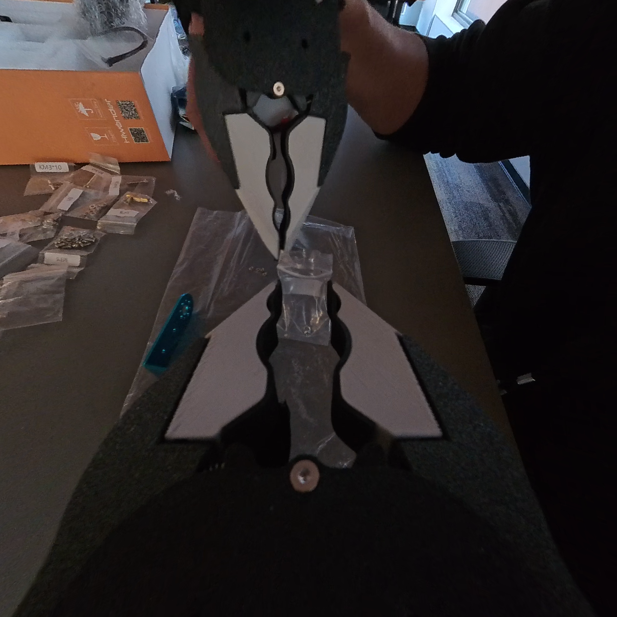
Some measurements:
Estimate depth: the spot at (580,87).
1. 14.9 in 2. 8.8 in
2
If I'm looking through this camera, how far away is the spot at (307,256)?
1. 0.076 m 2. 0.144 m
2
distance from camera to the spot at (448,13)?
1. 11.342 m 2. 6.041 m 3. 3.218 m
3
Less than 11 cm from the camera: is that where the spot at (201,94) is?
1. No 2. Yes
1
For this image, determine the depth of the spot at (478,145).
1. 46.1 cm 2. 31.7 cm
2
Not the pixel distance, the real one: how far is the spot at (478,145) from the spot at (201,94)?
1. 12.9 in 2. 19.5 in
1
